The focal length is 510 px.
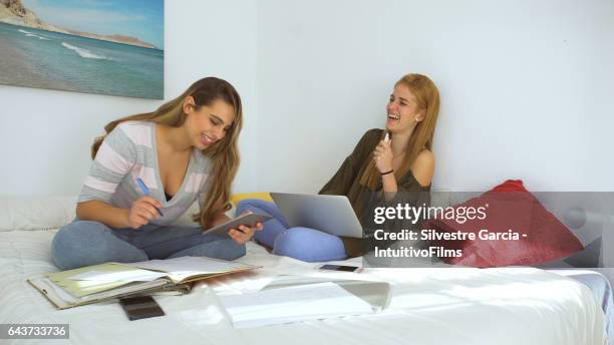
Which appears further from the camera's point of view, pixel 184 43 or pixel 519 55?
pixel 184 43

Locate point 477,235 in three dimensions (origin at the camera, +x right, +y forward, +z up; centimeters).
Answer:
(50, 150, -18)

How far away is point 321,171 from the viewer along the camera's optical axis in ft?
8.33

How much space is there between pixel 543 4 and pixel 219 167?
3.92 ft

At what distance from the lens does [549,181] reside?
1.67 meters

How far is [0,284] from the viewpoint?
114 centimetres

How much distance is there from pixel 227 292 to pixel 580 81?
1256mm

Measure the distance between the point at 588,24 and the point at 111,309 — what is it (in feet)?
5.06

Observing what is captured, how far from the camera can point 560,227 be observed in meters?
1.50

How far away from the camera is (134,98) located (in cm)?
253

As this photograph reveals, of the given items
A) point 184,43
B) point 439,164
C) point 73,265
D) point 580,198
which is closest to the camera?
point 73,265

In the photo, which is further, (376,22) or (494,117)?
(376,22)

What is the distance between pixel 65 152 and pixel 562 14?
2.11 metres

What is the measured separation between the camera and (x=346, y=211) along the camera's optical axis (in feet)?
4.95

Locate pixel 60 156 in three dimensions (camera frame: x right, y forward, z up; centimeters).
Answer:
(-114, 235, 7)

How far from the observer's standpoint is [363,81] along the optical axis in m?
2.32

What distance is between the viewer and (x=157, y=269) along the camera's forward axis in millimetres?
1129

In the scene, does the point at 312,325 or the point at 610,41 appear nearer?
the point at 312,325

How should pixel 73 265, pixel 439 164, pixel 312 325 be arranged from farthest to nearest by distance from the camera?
1. pixel 439 164
2. pixel 73 265
3. pixel 312 325

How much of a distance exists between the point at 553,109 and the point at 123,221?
4.48 ft

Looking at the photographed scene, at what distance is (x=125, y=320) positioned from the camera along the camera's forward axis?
0.88 m

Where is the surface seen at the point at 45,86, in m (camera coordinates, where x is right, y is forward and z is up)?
(-1.16, 2.25, 0.38)

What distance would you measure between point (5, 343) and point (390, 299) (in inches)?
26.8
